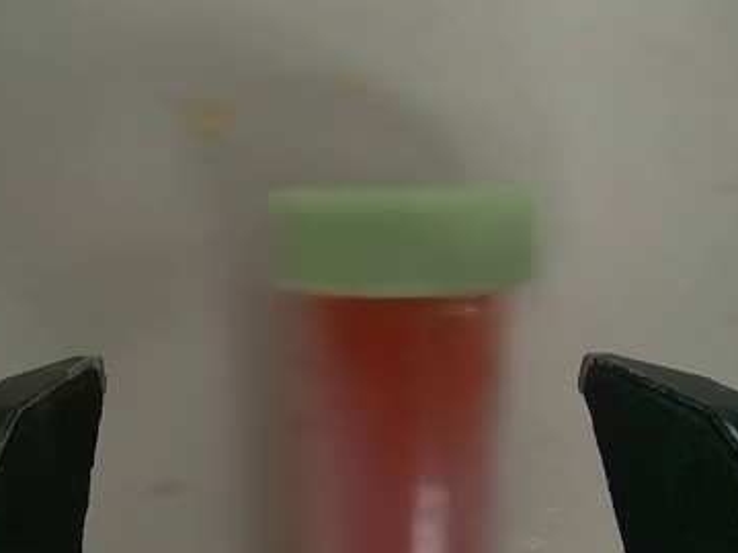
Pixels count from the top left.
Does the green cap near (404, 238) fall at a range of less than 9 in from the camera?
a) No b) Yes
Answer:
b
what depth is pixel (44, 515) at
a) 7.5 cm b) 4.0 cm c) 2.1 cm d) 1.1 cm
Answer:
a
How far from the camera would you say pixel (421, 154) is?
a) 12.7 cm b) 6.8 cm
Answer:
a
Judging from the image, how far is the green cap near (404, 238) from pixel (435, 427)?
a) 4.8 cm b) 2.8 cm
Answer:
b
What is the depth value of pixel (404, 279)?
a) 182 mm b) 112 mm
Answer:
b
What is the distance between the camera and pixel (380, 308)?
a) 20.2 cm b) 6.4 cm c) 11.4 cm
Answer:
c
